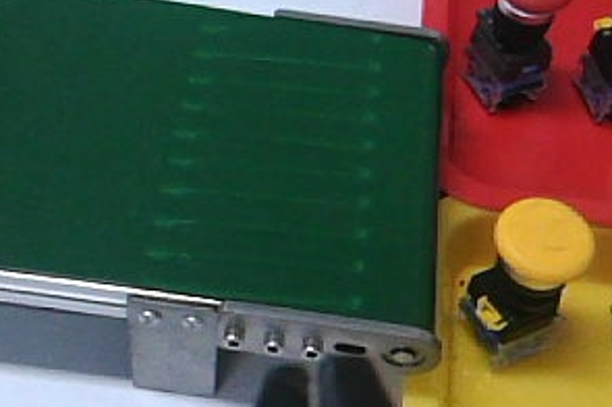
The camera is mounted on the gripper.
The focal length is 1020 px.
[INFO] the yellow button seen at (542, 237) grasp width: 4 centimeters
